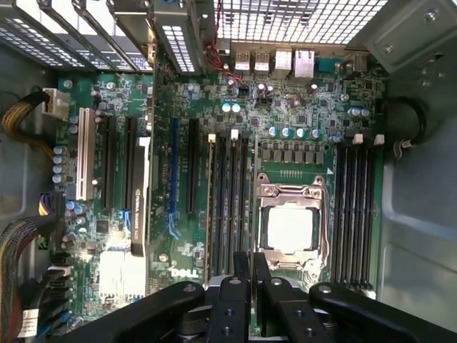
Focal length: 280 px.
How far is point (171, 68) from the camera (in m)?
0.244
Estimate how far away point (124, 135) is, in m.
0.266
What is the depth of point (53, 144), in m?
0.270
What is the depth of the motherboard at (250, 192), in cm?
27.5
